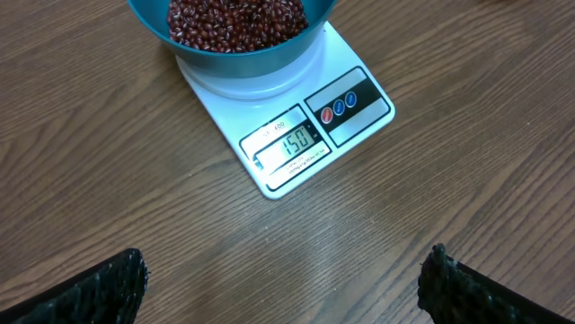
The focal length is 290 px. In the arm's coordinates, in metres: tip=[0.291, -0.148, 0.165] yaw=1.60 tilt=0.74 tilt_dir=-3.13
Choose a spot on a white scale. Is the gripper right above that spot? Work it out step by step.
White scale: at (294, 115)
Going straight down, the gripper lands at: (283, 254)
Error right in the picture ~ 0.008 m
Error up in the picture ~ 0.123 m
Picture right, in the arm's axes = (cos(yaw), sin(yaw)) = (cos(1.60), sin(1.60)) = (-0.029, 1.000)
Picture up, in the arm's axes = (-sin(yaw), cos(yaw)) = (-1.000, -0.029)
Move = error right * picture right + error up * picture up = 0.008 * (-0.029, 1.000) + 0.123 * (-1.000, -0.029) = (-0.123, 0.004) m
New position = tip + move = (0.291, -0.148) + (-0.123, 0.004) = (0.168, -0.144) m
Distance to move = sqrt((-0.123)**2 + 0.004**2) = 0.123 m
Lined up (within 0.02 m)? 0.123 >= 0.02, so no
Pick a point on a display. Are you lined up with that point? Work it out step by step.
Display: at (296, 140)
Going straight down, the gripper lands at: (283, 254)
Error right in the picture ~ 0.010 m
Error up in the picture ~ 0.100 m
Picture right, in the arm's axes = (cos(yaw), sin(yaw)) = (cos(1.60), sin(1.60)) = (-0.029, 1.000)
Picture up, in the arm's axes = (-sin(yaw), cos(yaw)) = (-1.000, -0.029)
Move = error right * picture right + error up * picture up = 0.010 * (-0.029, 1.000) + 0.100 * (-1.000, -0.029) = (-0.100, 0.007) m
New position = tip + move = (0.291, -0.148) + (-0.100, 0.007) = (0.191, -0.141) m
Distance to move = sqrt((-0.100)**2 + 0.007**2) = 0.100 m
Lined up (within 0.02 m)? 0.100 >= 0.02, so no
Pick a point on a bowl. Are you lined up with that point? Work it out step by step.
Bowl: at (250, 64)
Going straight down, the gripper lands at: (283, 254)
Error right in the picture ~ -0.027 m
Error up in the picture ~ 0.134 m
Picture right, in the arm's axes = (cos(yaw), sin(yaw)) = (cos(1.60), sin(1.60)) = (-0.029, 1.000)
Picture up, in the arm's axes = (-sin(yaw), cos(yaw)) = (-1.000, -0.029)
Move = error right * picture right + error up * picture up = -0.027 * (-0.029, 1.000) + 0.134 * (-1.000, -0.029) = (-0.133, -0.031) m
New position = tip + move = (0.291, -0.148) + (-0.133, -0.031) = (0.158, -0.179) m
Distance to move = sqrt((-0.133)**2 + (-0.031)**2) = 0.137 m
Lined up (within 0.02 m)? 0.137 >= 0.02, so no
